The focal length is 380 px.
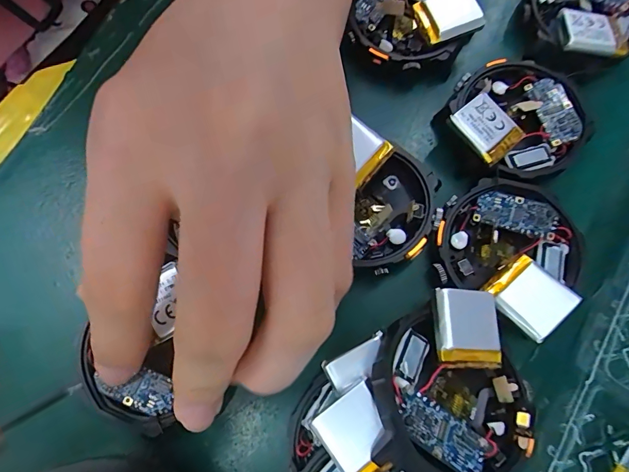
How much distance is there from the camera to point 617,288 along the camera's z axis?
13.1cm

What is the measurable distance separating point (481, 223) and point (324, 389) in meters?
0.08

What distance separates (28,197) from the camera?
0.15 m

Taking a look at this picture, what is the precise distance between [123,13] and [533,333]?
204 millimetres

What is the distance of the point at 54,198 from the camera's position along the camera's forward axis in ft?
0.49

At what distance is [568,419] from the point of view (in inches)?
4.72

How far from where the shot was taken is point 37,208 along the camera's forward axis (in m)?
0.15

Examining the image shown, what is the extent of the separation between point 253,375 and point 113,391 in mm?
57

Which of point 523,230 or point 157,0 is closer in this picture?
point 523,230

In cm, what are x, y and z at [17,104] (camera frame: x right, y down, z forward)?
(-12.1, -5.3, 15.6)

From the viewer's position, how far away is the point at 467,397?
0.383 ft

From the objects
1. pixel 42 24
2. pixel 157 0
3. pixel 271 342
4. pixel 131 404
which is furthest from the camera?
pixel 42 24

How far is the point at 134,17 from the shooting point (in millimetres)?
167

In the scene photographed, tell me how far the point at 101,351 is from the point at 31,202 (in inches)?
3.19

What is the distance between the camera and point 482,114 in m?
0.14

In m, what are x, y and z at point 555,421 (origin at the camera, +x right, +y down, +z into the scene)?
(0.075, 0.058, 0.120)

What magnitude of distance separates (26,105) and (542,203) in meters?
0.20

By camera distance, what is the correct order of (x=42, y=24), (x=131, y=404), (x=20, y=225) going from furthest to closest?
(x=42, y=24) > (x=20, y=225) > (x=131, y=404)

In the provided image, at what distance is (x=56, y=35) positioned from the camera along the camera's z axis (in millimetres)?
272

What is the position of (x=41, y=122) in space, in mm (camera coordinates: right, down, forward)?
(-110, -46, 155)

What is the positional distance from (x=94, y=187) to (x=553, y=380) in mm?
143

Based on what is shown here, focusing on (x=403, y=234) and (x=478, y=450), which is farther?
(x=403, y=234)

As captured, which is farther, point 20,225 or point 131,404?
point 20,225
